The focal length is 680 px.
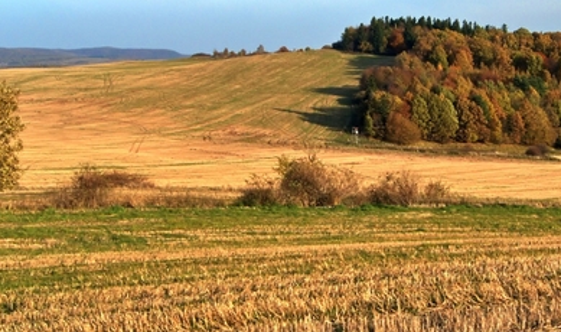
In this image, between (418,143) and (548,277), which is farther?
(418,143)

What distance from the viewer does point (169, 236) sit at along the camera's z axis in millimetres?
20347

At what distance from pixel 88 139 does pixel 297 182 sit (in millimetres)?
39906

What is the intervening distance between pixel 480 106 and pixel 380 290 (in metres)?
64.9

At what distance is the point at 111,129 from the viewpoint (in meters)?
71.9

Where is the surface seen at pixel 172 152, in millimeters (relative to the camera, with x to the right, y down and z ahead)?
(-8804, -1228, 59484)

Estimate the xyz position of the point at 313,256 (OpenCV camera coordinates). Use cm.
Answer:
(80, 205, 1586)

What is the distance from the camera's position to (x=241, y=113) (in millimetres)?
79088

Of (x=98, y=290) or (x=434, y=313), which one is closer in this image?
(x=434, y=313)

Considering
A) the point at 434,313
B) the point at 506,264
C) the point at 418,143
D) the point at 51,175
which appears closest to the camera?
the point at 434,313

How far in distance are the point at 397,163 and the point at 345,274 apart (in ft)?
145

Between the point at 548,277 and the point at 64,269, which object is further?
the point at 64,269

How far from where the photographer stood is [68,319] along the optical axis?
959 centimetres

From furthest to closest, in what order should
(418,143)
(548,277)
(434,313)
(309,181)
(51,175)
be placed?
(418,143), (51,175), (309,181), (548,277), (434,313)

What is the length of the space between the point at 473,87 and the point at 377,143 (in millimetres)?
14892

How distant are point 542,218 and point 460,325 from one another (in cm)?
1918

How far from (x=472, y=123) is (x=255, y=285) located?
63.2 m

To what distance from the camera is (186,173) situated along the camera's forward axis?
4743 centimetres

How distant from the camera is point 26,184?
41140 mm

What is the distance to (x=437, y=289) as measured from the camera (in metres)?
9.99

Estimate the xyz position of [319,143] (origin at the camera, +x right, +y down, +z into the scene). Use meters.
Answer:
(3.97, -2.24, 68.28)

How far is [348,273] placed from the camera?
1280cm

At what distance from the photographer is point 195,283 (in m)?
12.6
